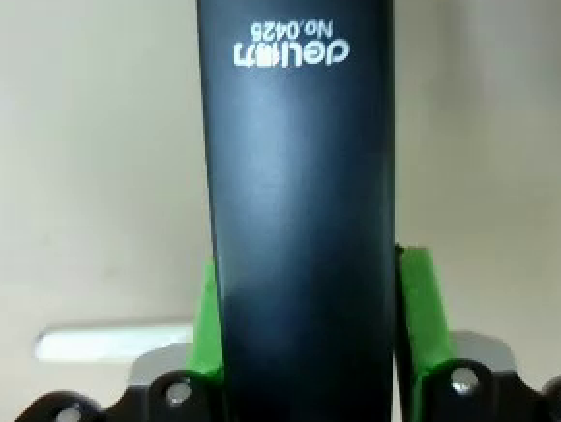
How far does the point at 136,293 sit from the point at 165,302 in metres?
0.011

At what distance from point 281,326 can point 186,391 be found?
0.018 meters

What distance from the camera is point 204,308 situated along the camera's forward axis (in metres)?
0.129

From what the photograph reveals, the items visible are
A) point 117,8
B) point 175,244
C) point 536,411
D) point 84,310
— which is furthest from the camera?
point 84,310

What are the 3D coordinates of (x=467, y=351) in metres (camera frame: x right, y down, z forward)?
(0.031, 0.024, 0.116)

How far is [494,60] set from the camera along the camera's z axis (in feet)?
0.583

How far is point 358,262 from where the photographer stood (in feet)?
0.346

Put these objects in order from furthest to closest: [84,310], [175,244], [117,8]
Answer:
[84,310] → [175,244] → [117,8]

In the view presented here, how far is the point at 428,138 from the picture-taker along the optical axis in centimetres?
19.3

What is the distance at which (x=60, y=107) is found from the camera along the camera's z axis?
0.212 m

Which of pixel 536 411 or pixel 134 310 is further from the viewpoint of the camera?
pixel 134 310

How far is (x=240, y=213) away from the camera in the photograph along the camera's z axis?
4.12 inches

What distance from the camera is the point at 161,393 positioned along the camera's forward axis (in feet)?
0.348

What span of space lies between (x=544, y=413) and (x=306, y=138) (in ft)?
0.180

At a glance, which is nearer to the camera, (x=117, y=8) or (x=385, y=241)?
(x=385, y=241)

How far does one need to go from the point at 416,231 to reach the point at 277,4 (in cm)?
12.8

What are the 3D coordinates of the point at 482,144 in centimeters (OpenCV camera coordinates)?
(5.6, -1.8, 19.1)

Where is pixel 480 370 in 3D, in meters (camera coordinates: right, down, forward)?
(0.031, 0.025, 0.105)

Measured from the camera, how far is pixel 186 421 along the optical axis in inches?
3.94

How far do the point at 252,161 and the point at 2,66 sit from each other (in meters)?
0.140

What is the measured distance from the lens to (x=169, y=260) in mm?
236
